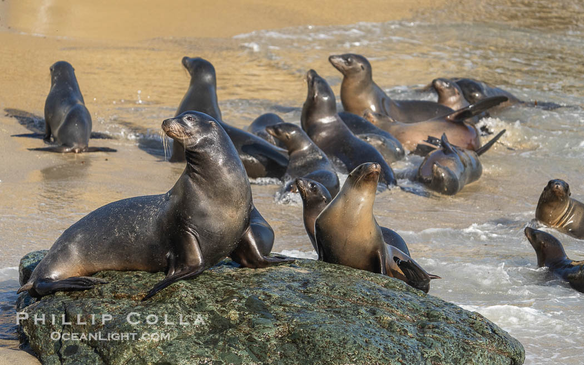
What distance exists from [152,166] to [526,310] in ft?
26.7

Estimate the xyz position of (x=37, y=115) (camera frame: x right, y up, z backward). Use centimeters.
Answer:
(-392, 103, -2117)

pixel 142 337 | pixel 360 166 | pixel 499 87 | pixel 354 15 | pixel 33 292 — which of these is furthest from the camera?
pixel 354 15

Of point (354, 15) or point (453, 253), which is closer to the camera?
point (453, 253)

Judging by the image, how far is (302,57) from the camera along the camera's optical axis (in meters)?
36.6

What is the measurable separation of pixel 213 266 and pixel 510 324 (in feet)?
7.11

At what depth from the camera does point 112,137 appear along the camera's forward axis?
1980 cm

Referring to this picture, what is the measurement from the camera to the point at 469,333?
291 inches

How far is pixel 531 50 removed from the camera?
3869 centimetres

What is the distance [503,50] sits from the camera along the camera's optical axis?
39.0 metres

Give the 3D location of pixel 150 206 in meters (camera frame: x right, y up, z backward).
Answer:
(-0.84, -0.14, -8.12)

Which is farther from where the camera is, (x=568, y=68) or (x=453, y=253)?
(x=568, y=68)

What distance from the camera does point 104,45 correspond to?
36.2 meters

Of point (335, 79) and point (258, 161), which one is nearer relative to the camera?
point (258, 161)

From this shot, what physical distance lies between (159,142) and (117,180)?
430cm

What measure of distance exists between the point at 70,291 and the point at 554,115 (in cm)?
1805

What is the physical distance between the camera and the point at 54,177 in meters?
15.0

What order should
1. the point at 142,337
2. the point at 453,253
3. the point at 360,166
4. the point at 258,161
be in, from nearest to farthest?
the point at 142,337 < the point at 360,166 < the point at 453,253 < the point at 258,161

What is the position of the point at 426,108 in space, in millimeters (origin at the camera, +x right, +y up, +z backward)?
(2264, 1242, -23141)

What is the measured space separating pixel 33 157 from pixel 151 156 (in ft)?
6.36

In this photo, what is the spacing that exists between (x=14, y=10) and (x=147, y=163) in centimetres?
2847

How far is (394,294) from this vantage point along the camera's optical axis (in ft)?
26.0

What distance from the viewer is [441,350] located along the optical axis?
6.91 metres
